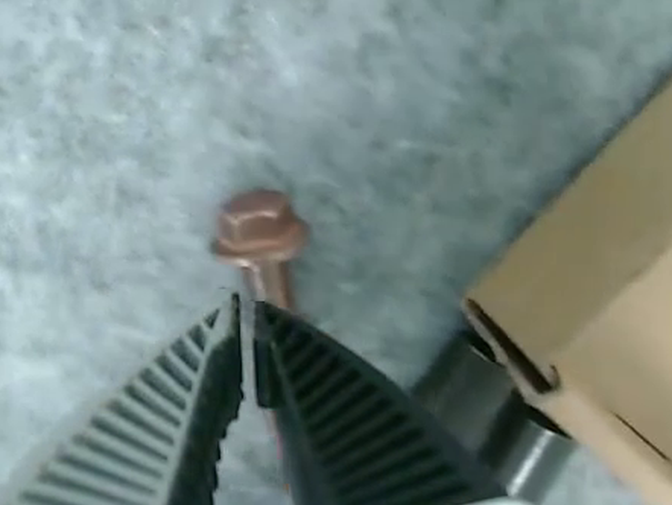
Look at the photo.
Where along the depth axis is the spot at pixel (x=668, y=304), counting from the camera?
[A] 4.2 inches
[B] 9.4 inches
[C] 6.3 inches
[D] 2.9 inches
C
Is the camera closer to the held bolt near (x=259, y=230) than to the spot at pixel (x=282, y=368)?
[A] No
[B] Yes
A
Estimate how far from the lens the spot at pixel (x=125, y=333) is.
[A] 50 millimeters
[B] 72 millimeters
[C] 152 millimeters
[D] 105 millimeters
C
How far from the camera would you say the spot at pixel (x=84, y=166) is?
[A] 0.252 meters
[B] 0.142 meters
B
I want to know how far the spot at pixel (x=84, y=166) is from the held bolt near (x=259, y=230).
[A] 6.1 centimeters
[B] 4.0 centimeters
B
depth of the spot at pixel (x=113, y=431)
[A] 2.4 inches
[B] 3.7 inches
B
